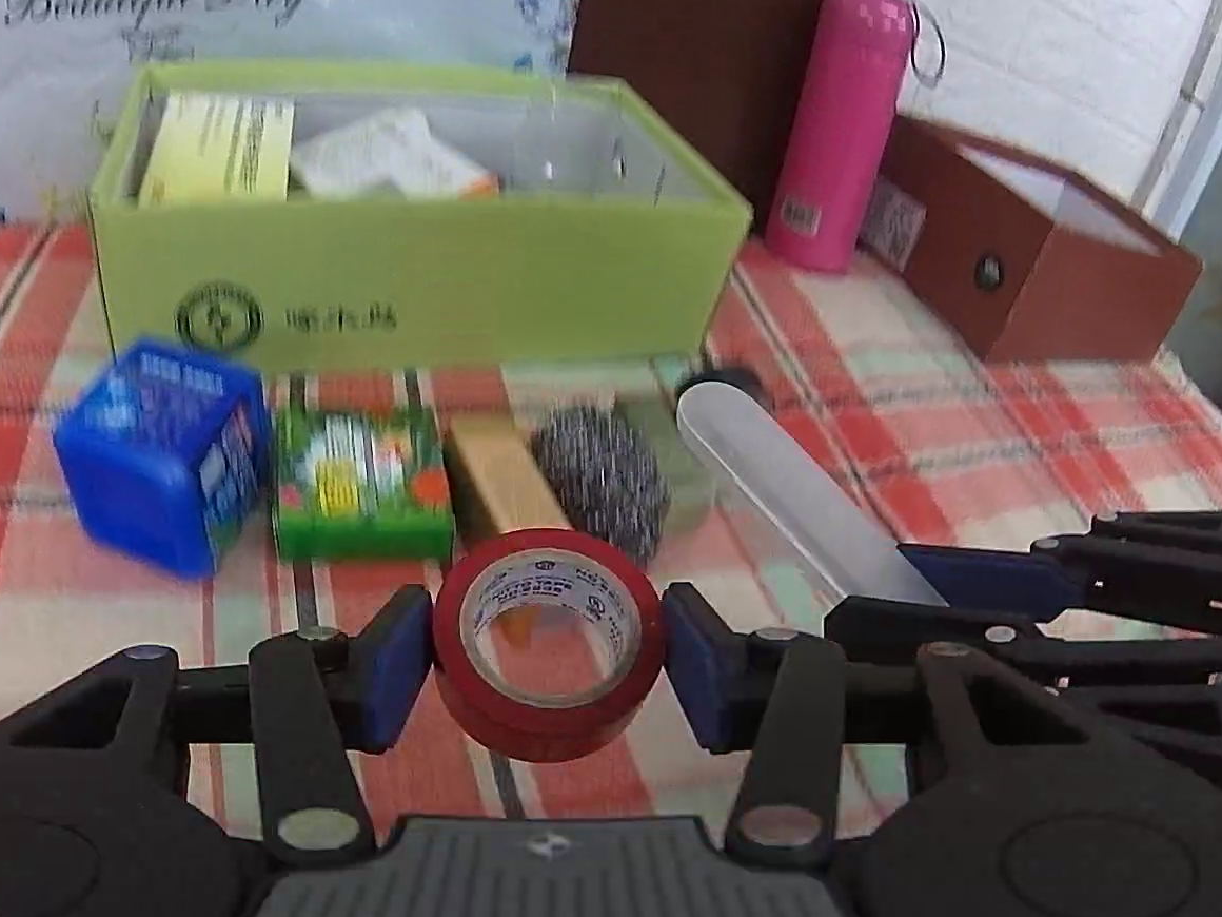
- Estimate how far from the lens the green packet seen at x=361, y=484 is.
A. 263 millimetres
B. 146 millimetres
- A. 263 millimetres
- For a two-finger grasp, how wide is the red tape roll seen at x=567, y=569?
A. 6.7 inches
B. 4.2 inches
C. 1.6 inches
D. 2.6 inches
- C. 1.6 inches
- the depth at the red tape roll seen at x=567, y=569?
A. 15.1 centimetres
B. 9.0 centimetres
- A. 15.1 centimetres
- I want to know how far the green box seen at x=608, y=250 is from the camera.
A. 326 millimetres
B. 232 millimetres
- A. 326 millimetres
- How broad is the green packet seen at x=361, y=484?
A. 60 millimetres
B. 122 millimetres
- A. 60 millimetres
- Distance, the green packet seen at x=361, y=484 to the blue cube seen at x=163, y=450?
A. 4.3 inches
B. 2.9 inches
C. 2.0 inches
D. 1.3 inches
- B. 2.9 inches
